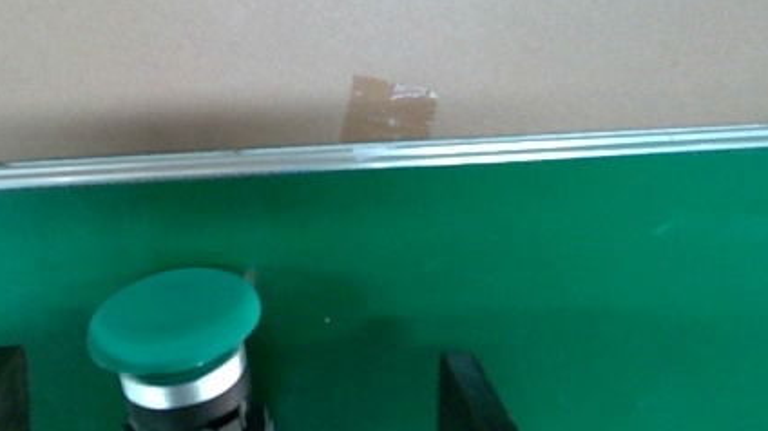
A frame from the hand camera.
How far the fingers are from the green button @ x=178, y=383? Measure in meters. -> It's 0.017 meters.
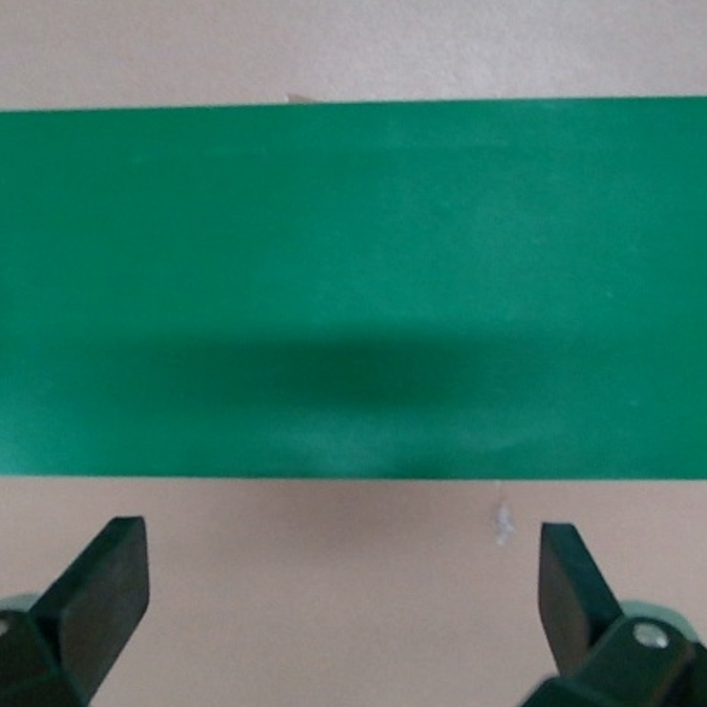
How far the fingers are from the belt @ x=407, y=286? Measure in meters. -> It's 0.115 meters.
